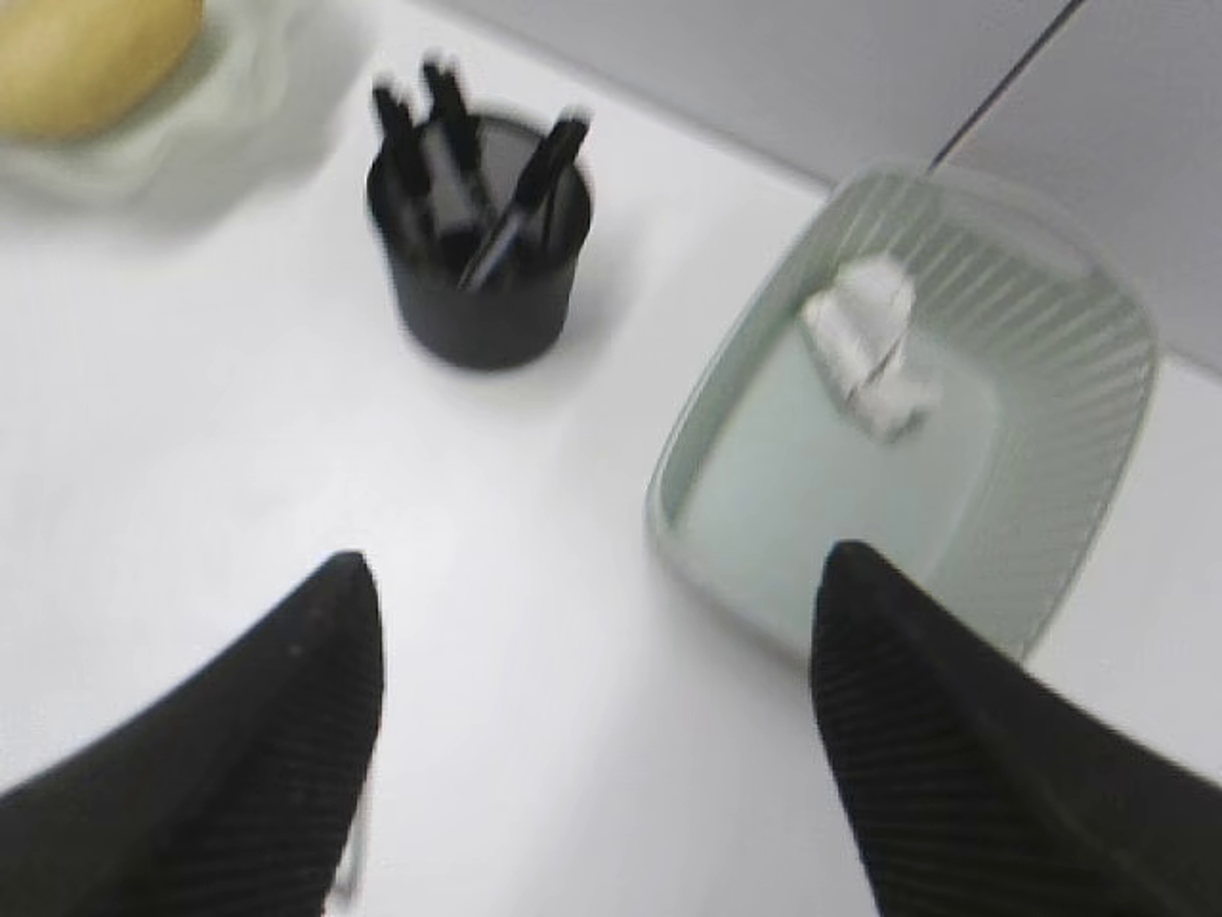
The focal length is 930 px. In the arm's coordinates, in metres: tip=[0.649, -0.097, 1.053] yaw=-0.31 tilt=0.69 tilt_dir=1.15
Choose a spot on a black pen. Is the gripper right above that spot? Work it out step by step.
Black pen: at (558, 148)
Spot straight below the gripper: (534, 654)
Gap right in the picture ≈ 0.005 m
Gap up in the picture ≈ 0.169 m
Picture right, in the arm's axes = (cos(yaw), sin(yaw)) = (cos(-0.31), sin(-0.31)) = (0.952, -0.305)
Picture up, in the arm's axes = (-sin(yaw), cos(yaw)) = (0.305, 0.952)
Move = gap right · picture right + gap up · picture up = 0.005 · (0.952, -0.305) + 0.169 · (0.305, 0.952) = (0.056, 0.159) m
Goal = tip + move = (0.649, -0.097) + (0.056, 0.159) = (0.705, 0.062) m
Length of the move = √(0.056² + 0.159²) = 0.169 m
Lined up (within 0.02 m)? 0.169 ≥ 0.02, so no
